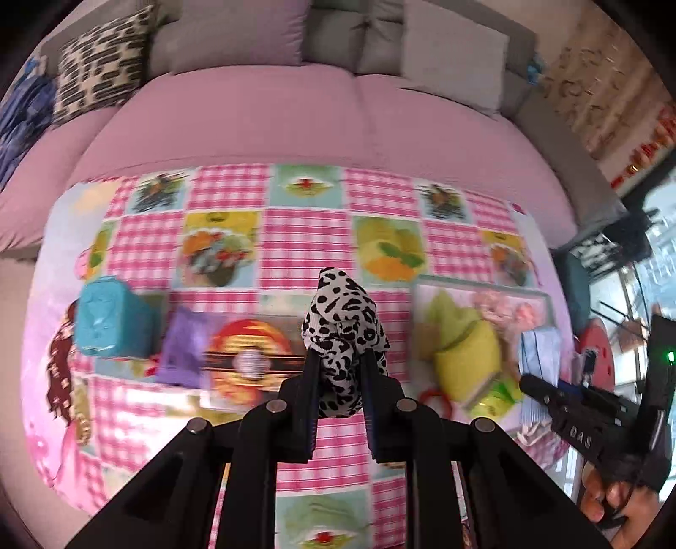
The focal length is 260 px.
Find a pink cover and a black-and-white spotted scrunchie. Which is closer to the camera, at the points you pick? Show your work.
Pink cover: at (426, 136), depth ≈ 52.5 cm
Black-and-white spotted scrunchie: at (341, 324), depth ≈ 11.7 cm
Comparison: 11.7 < 52.5
Closer to the camera: black-and-white spotted scrunchie
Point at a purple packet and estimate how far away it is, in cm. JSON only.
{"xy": [191, 330], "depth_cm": 26.0}
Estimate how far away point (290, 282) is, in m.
0.324
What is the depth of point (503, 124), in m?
0.672
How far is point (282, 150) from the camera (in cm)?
42.0
